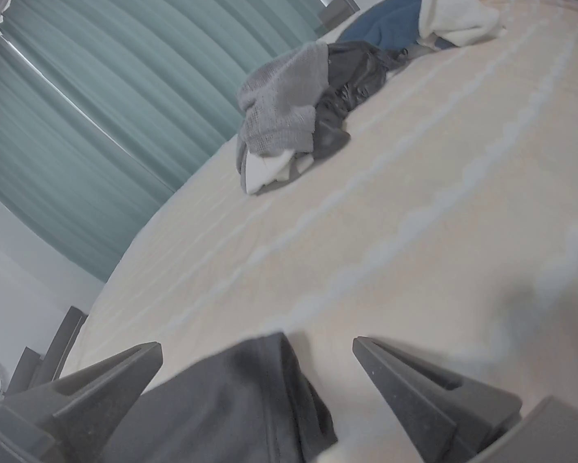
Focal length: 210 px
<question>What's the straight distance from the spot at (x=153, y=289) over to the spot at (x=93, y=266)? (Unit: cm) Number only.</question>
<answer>238.6</answer>
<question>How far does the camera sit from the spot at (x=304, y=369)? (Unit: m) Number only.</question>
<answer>0.104</answer>
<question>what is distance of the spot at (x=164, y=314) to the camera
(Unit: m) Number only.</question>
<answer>0.244</answer>
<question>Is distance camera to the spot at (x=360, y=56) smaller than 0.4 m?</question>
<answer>yes</answer>
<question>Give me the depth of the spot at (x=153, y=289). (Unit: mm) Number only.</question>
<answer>334</answer>
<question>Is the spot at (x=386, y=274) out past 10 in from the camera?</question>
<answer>no</answer>
